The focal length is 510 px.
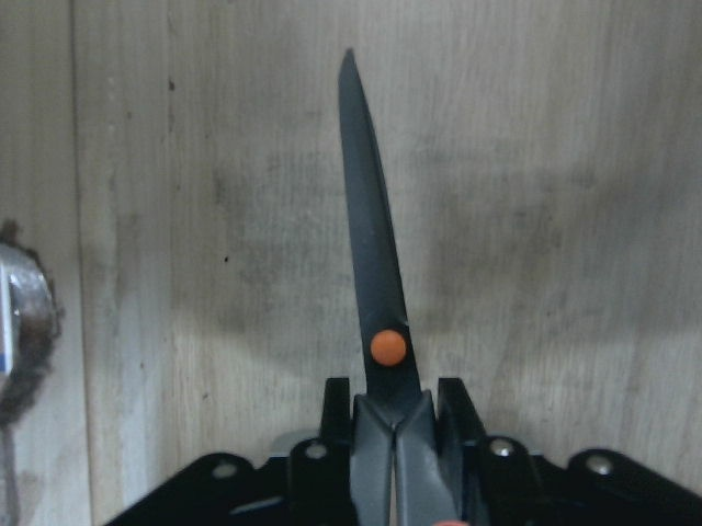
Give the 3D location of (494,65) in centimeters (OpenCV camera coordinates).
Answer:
(4.4, -6.2, 16.0)

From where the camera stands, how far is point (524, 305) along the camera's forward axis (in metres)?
0.168

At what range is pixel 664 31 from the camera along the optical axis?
0.159 meters

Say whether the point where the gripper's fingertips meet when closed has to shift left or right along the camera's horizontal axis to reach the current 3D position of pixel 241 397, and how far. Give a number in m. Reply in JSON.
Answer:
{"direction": "left", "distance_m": 0.050}

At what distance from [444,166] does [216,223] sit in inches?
2.97

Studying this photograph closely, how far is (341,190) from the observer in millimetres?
163

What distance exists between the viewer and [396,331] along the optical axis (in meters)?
0.144

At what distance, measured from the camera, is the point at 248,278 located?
16.5 centimetres

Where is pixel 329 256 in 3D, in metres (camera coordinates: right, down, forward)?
(-0.009, -0.002, 0.166)

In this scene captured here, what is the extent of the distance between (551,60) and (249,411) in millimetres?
150

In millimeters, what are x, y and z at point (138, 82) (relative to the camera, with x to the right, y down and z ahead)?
(-60, -49, 139)

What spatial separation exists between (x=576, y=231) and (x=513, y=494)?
0.100 meters

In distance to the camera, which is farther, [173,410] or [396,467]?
[173,410]

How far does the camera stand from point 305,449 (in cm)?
11.5

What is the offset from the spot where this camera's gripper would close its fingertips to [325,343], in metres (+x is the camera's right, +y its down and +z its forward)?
(-0.022, -0.031, 0.009)

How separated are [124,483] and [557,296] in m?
0.144

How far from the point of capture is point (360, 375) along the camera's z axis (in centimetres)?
17.1

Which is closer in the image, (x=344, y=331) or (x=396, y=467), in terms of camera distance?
(x=396, y=467)

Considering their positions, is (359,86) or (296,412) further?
(296,412)

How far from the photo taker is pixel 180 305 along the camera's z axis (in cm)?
16.4

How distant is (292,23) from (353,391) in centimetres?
12.1

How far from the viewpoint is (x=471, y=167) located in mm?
162

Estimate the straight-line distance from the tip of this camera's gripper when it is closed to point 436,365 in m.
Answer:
0.030

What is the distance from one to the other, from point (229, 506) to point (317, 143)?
0.107 metres
